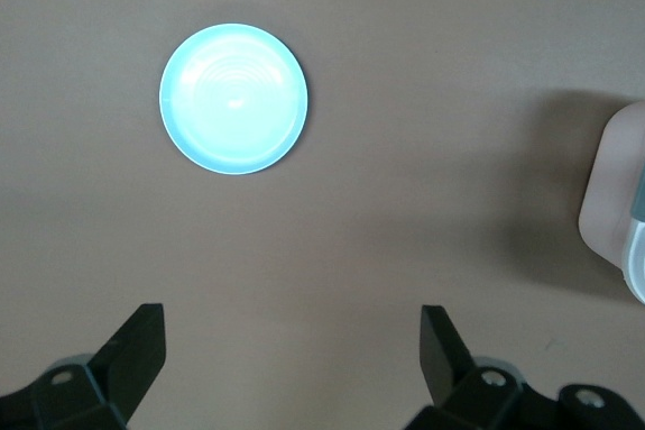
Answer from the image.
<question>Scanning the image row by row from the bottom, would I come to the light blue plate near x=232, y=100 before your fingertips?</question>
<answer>nope</answer>
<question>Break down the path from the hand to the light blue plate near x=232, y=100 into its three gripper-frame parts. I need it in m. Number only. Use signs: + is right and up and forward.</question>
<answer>[-0.101, 0.110, 0.398]</answer>
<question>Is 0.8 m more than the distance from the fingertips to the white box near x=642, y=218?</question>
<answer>yep</answer>
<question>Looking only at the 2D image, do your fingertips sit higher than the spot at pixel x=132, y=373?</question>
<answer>yep</answer>
